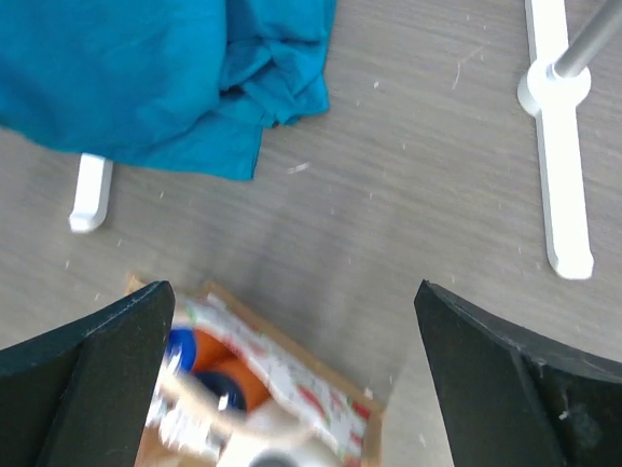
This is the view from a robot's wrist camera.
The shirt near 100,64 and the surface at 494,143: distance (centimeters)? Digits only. 37.0
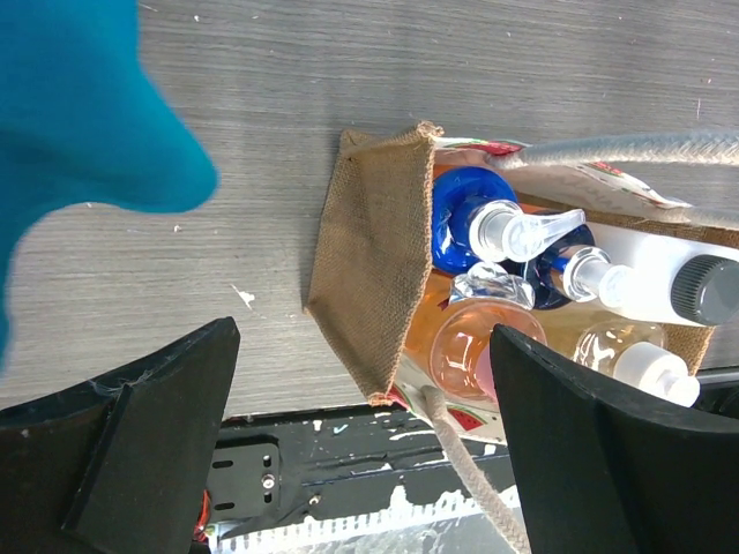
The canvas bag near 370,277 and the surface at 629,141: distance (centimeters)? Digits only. 14.5
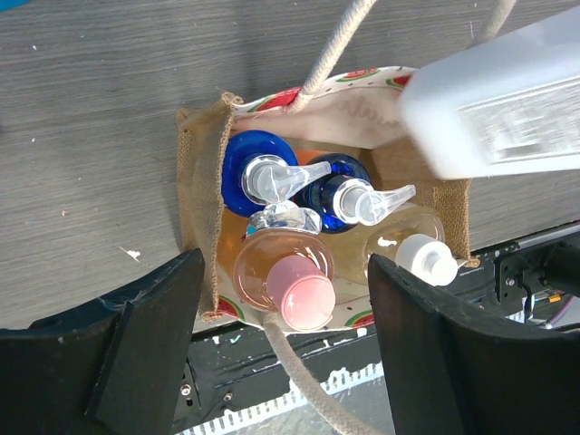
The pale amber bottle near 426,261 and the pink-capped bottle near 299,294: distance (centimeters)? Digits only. 9.2
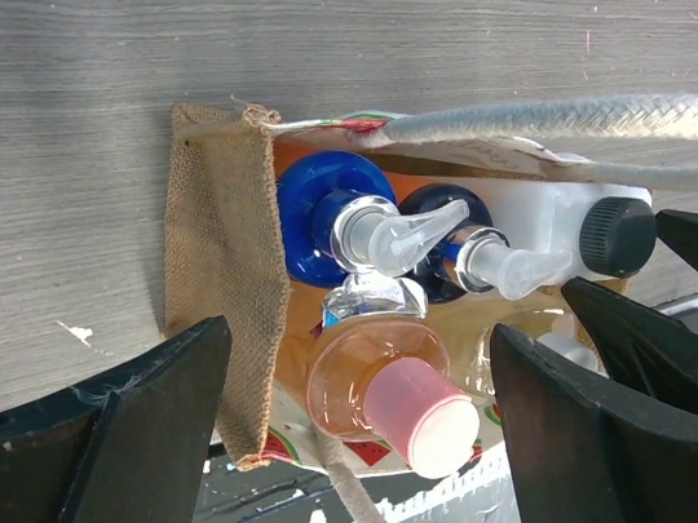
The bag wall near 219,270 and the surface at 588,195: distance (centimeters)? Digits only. 17.3
